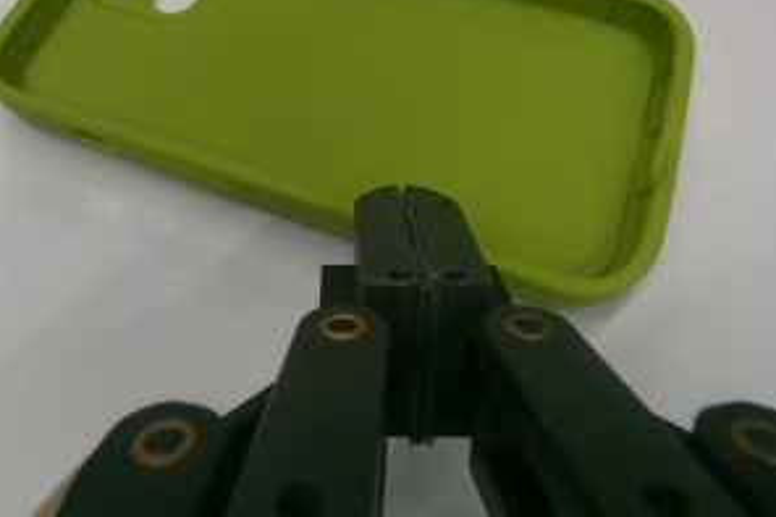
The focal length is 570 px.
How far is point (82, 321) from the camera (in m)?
0.118
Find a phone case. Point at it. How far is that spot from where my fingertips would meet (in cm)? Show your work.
Where the fingertips would meet: pixel (396, 234), depth ≈ 11.2 cm
Phone case: pixel (310, 56), depth ≈ 13.1 cm
Ahead = object depth - fingertip depth = 13.1 - 11.2 = 1.9 cm
Right of the fingertips ≈ -1.8 cm
Down from the fingertips ≈ -4.0 cm
Total distance = √(ahead² + right² + down²) = √(1.9² + (-1.8)² + (-4.0)²) = 4.8 cm
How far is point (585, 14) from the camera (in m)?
0.138
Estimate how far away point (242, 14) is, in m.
0.140
